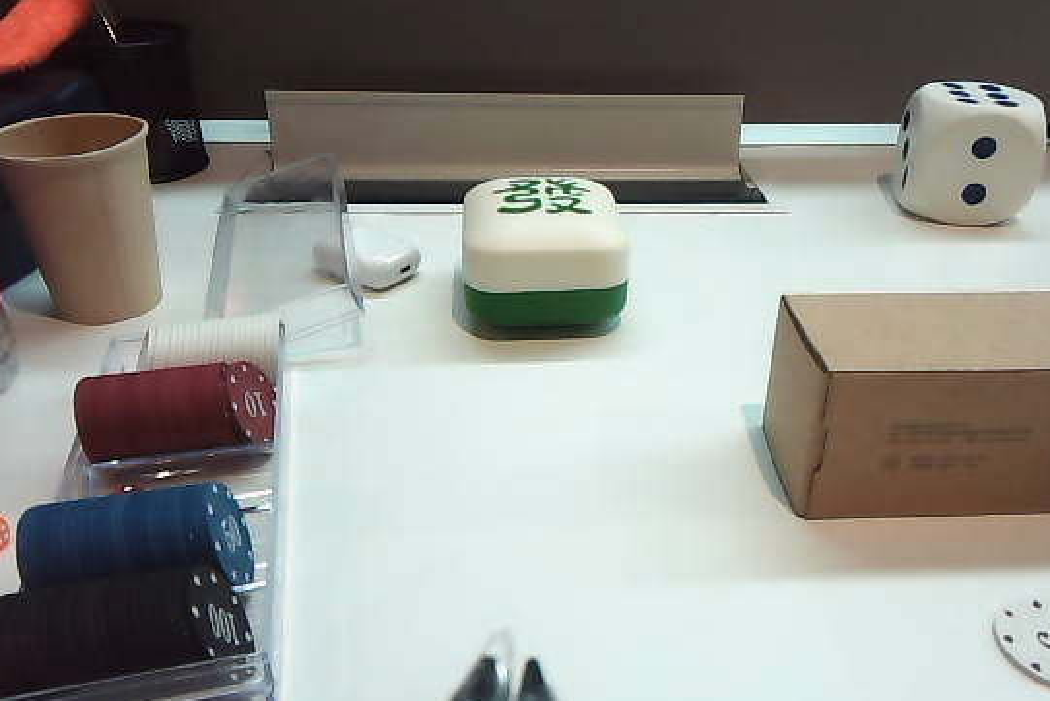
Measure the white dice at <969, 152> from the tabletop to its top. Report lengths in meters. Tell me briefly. Its top is 0.080 m up.
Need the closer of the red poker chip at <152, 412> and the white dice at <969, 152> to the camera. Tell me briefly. The red poker chip is closer to the camera.
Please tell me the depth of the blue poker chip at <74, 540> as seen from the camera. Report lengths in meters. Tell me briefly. Depth: 0.265 m.
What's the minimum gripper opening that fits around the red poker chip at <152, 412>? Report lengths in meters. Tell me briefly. Best guess: 0.033 m.
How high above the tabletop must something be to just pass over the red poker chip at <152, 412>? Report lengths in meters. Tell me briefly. Its top is 0.043 m up.
